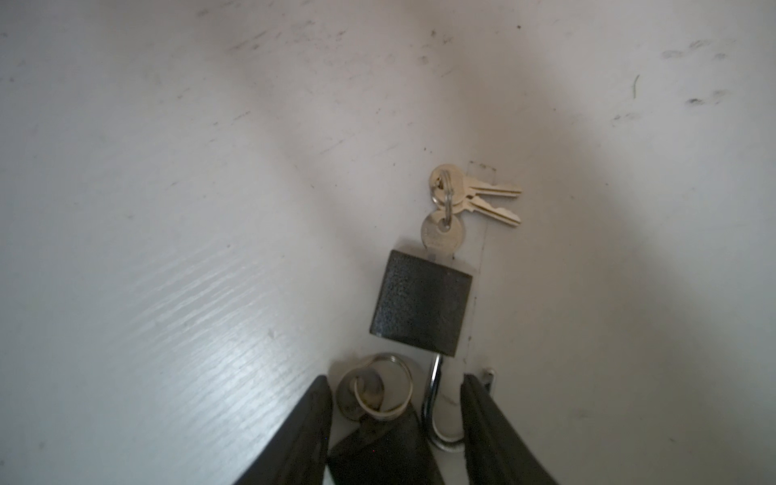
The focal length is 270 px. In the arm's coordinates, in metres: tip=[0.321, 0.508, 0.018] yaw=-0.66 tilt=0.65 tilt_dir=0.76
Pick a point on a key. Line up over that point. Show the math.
Key: pixel (439, 237)
Where the gripper would land: (393, 385)
Error right in the image ≈ 0.018 m
Error up in the image ≈ 0.051 m
Image right, in the arm's axes = (cos(yaw), sin(yaw)) = (cos(-0.66), sin(-0.66)) = (0.790, -0.613)
Image up, in the arm's axes = (-sin(yaw), cos(yaw)) = (0.613, 0.790)
Move = error right · image right + error up · image up = 0.018 · (0.790, -0.613) + 0.051 · (0.613, 0.790) = (0.045, 0.029) m
New position = tip + move = (0.321, 0.508) + (0.045, 0.029) = (0.366, 0.537) m
Length of the move = √(0.045² + 0.029²) = 0.054 m
Lined up already (within 0.02 m)? 0.054 ≥ 0.02, so no
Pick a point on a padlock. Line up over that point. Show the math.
Padlock: pixel (419, 302)
Where the gripper would land: (393, 385)
Error right in the image ≈ 0.008 m
Error up in the image ≈ 0.028 m
Image right, in the arm's axes = (cos(yaw), sin(yaw)) = (cos(-0.66), sin(-0.66)) = (0.790, -0.613)
Image up, in the arm's axes = (-sin(yaw), cos(yaw)) = (0.613, 0.790)
Move = error right · image right + error up · image up = 0.008 · (0.790, -0.613) + 0.028 · (0.613, 0.790) = (0.023, 0.017) m
New position = tip + move = (0.321, 0.508) + (0.023, 0.017) = (0.344, 0.525) m
Length of the move = √(0.023² + 0.017²) = 0.029 m
Lined up already (within 0.02 m)? 0.029 ≥ 0.02, so no
